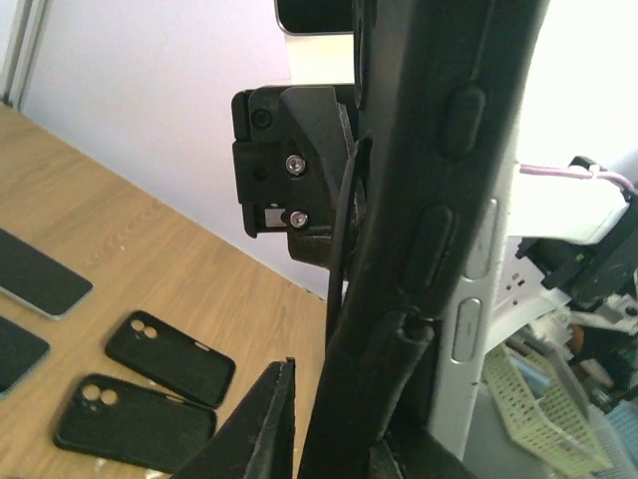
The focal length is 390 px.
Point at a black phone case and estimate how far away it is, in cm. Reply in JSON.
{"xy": [182, 364], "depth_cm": 47.5}
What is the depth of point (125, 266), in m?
0.544
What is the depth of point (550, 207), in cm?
33.6
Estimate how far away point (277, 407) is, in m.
0.067
